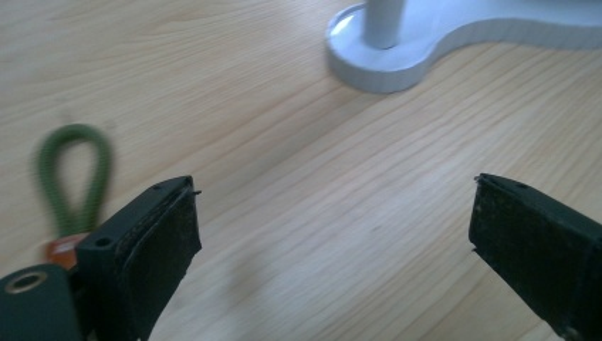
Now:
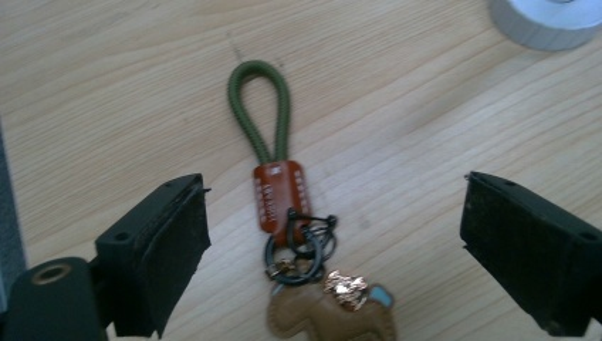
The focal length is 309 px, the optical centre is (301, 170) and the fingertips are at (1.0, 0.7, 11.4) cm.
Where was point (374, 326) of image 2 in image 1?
out of view
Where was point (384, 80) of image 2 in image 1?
[217, 134]
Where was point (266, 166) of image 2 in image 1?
[58, 242]
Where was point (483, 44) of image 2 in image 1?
[321, 91]
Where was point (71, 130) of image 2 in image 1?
out of view
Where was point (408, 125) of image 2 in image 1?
[238, 180]
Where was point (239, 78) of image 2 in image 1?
[55, 144]
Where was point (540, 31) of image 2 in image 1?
[365, 75]
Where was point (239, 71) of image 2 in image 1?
[56, 136]
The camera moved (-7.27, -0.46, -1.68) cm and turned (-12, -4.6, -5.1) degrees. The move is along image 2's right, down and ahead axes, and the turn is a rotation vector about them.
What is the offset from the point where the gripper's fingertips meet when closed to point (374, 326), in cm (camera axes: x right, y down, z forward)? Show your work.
In image 1: out of view, so can't triangulate
Depth ≈ 13.0 cm
Right of the camera = (x − centre x) × depth ÷ focal length = (374 − 301) × 13.0 ÷ 309 = 3.1 cm
Down from the camera = (y − centre y) × depth ÷ focal length = (326 − 170) × 13.0 ÷ 309 = 6.6 cm
From the fingertips = (right, down, depth) − fingertips = (3.1, 6.6, 13.0) − (1.0, 0.7, 11.4) = (2.1, 5.9, 1.6) cm
Between the fingers? no
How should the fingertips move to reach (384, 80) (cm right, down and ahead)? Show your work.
In image 1: (217, 134)
Lens distortion: small
With the camera's turn undone = (217, 134) rotated by (12, 4.6, 5.1) degrees = (246, 60)
Shift in x = 246 − 384 = -138 px
Pixels from centre = 246 − 301 = -55 px
Depth = (focal length × move right − pixels from centre × move ahead) ÷ shift = (309 × (-7.27) − (-55) × (-1.68)) ÷ (-138) = (-2246.43 − 92.4) ÷ (-138) = -2338.83 ÷ (-138) = 16.9 cm
Right of the camera = (x − centre x) × depth ÷ focal length = (384 − 301) × 16.9 ÷ 309 = 4.5 cm
Down from the camera = (y − centre y) × depth ÷ focal length = (80 − 170) × 16.9 ÷ 309 = -4.9 cm
From the fingertips = (right, down, depth) − fingertips = (4.5, -4.9, 16.9) − (1.0, 0.7, 11.4) = (3.5, -5.6, 5.5) cm
Between the fingers? no
